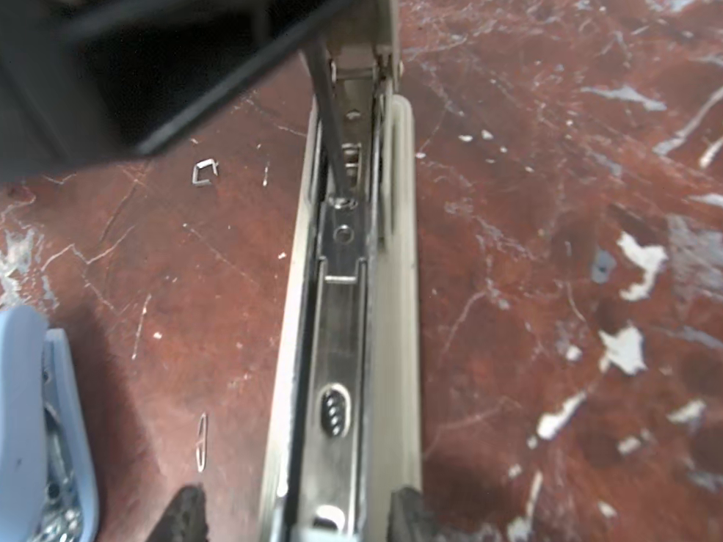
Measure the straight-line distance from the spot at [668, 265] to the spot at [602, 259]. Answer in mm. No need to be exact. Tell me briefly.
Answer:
~15 millimetres
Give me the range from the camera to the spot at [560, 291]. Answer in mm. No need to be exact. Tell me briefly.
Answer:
Roughly 137 millimetres.
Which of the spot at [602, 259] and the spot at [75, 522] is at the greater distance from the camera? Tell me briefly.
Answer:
The spot at [602, 259] is the farther one.
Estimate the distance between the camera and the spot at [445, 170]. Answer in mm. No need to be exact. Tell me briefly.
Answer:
Its depth is about 151 millimetres.
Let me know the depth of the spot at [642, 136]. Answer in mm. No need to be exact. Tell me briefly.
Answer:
Around 151 millimetres.
